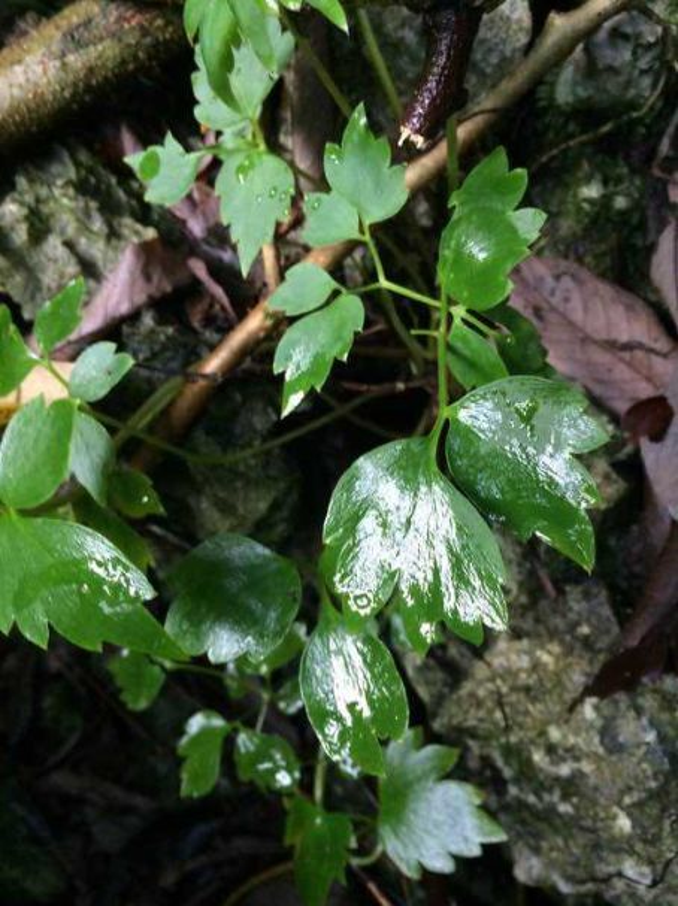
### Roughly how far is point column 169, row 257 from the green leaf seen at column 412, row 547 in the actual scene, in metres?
0.163

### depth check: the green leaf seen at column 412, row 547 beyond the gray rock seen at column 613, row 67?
nope

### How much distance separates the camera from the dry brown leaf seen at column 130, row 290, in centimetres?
45.0

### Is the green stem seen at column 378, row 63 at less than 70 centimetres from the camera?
yep

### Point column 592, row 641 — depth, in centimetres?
43.6

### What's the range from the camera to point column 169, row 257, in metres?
0.455

